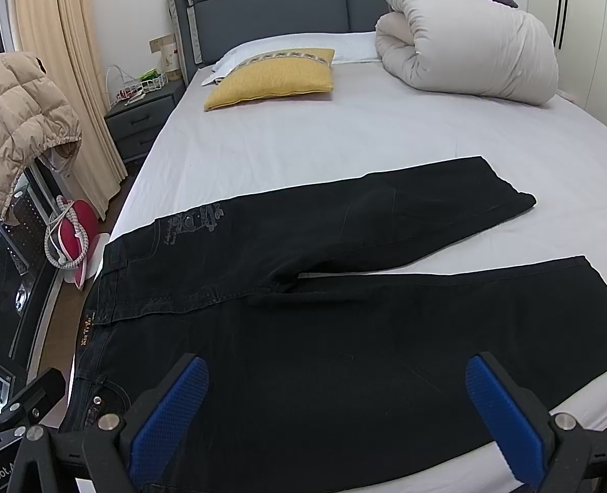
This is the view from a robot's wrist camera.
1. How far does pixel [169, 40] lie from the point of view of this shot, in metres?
1.520 metres
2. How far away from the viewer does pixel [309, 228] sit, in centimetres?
44.6 centimetres
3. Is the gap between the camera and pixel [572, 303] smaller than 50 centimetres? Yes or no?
yes
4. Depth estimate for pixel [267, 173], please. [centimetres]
60.8 centimetres
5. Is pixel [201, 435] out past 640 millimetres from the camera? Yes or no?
no
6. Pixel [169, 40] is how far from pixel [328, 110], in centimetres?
146.6 centimetres
